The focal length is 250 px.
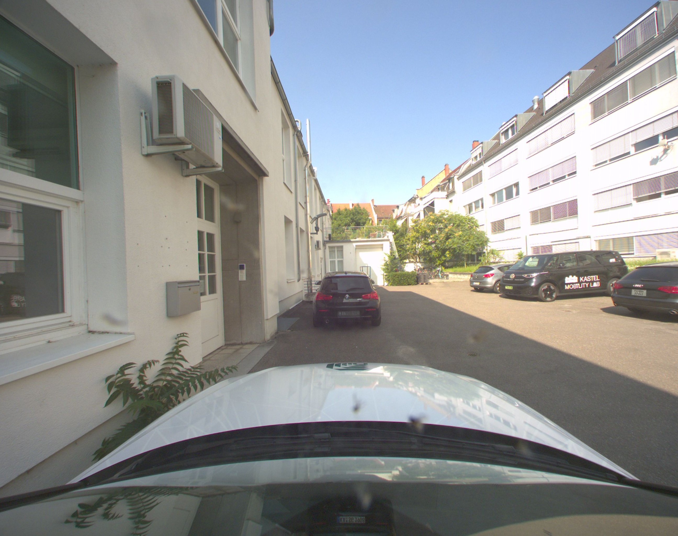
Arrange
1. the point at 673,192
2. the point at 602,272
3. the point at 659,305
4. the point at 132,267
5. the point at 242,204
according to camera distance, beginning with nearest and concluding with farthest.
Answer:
the point at 132,267 → the point at 242,204 → the point at 659,305 → the point at 602,272 → the point at 673,192

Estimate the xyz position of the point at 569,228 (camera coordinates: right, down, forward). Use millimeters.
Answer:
(16938, -2787, 19020)

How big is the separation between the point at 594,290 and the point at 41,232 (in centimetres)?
1461

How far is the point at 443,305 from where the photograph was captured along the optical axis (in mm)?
9696

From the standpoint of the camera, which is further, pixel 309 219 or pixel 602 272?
pixel 309 219

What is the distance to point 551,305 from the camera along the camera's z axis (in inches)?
353

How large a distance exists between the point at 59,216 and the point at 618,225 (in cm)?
2387

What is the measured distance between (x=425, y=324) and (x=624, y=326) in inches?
170

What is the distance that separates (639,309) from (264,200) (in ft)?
32.2

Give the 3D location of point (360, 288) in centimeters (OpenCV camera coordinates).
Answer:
(41, 53, 623)

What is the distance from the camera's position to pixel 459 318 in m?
7.19

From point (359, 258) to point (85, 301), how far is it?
69.1 ft

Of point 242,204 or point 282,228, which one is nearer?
point 242,204

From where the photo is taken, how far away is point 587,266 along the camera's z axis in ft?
32.7

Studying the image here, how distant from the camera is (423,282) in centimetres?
2036

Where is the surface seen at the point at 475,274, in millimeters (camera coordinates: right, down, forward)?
(7042, 426, 13525)

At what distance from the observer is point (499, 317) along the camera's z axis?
23.5ft

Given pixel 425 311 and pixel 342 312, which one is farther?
pixel 425 311

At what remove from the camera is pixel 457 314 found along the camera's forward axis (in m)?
7.82

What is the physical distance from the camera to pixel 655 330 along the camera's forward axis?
5335mm

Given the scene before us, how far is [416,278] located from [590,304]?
39.3 ft

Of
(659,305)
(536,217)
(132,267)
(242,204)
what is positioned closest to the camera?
(132,267)

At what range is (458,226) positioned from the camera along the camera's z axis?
92.2 feet
